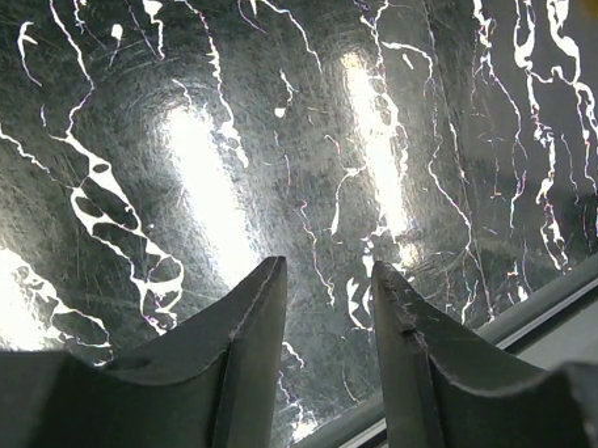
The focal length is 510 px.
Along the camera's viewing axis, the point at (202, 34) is 10.3 inches out.
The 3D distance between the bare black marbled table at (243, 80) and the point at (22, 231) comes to 5.1 inches.
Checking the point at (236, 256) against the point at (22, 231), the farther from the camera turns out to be the point at (236, 256).
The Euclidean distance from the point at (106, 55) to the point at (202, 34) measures 1.9 inches.
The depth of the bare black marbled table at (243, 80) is 10.7 inches.
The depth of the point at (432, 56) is 12.4 inches.
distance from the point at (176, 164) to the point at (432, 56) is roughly 6.8 inches
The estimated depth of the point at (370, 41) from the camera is 11.7 inches.
